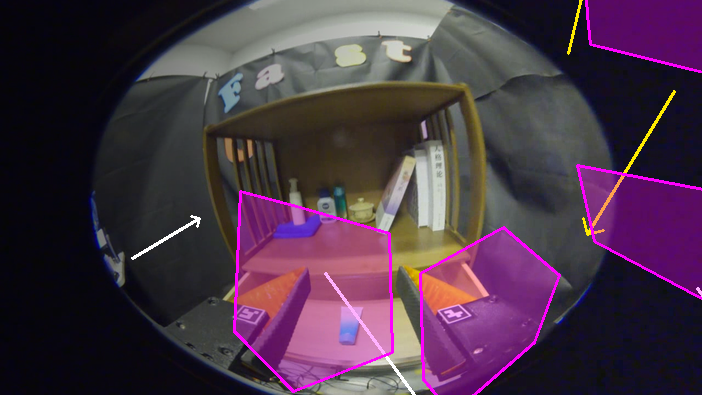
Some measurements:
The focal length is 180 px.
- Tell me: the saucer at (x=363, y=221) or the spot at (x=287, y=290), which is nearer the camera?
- The spot at (x=287, y=290).
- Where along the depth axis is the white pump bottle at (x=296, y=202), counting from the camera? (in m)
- 0.513 metres.
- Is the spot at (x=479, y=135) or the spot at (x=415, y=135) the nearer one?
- The spot at (x=479, y=135).
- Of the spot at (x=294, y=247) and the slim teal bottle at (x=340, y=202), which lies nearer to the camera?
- The spot at (x=294, y=247).
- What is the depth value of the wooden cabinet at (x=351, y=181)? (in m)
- 0.521 metres.
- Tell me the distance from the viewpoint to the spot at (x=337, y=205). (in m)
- 0.533 metres.
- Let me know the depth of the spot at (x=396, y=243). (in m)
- 0.399 metres.
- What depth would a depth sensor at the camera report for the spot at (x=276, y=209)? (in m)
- 0.542 metres.
